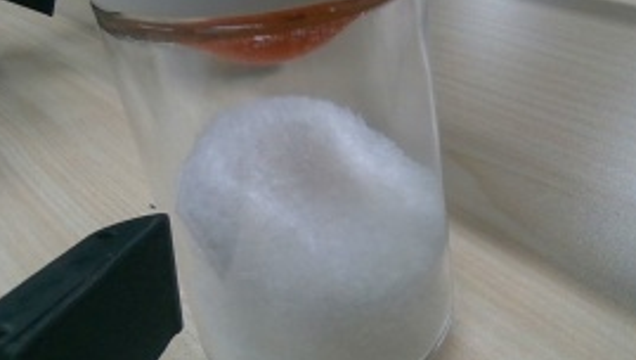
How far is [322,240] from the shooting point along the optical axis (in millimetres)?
89

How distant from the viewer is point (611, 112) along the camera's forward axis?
0.673 feet

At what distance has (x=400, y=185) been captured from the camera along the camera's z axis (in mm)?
90

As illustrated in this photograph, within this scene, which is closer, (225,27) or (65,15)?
(225,27)

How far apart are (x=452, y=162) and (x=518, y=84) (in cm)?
6.6

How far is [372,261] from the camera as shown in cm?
9.4

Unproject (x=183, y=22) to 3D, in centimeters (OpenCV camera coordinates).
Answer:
(-1.6, -1.9, 6.6)

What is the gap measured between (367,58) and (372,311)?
0.050 meters

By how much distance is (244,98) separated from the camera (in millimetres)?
74

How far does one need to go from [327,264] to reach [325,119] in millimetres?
28

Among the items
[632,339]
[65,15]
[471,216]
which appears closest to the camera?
[632,339]

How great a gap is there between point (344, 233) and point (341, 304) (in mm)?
16

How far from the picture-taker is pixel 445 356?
0.132m

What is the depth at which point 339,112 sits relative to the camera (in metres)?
0.077

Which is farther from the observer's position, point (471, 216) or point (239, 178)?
point (471, 216)

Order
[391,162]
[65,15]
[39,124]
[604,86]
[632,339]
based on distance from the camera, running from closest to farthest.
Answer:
[391,162], [632,339], [604,86], [39,124], [65,15]

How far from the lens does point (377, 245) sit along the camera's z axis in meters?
0.092

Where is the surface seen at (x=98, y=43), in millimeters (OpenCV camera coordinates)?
(-125, -78, 313)

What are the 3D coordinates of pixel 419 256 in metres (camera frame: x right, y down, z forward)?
(0.020, 0.015, 0.100)

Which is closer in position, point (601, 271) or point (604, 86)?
point (601, 271)

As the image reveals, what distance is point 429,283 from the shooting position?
0.108 metres

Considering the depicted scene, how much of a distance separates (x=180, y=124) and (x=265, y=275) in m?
0.031
